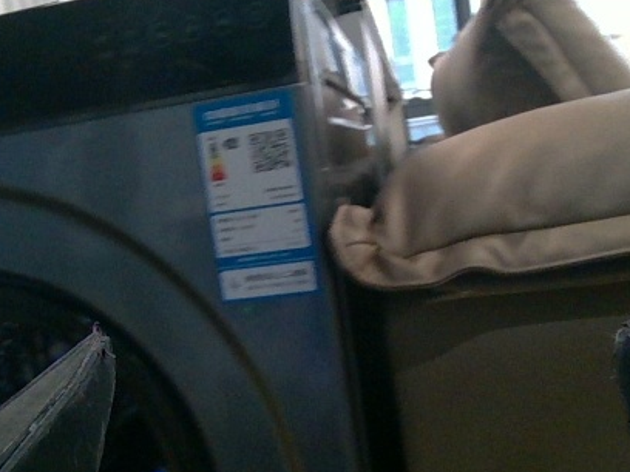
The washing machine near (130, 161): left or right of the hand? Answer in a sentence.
Pretty sure it's left.
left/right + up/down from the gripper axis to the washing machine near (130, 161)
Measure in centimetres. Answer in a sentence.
It's 12.1 cm to the left and 11.0 cm down in the gripper's frame.
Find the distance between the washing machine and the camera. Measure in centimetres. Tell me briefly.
41.2 cm.
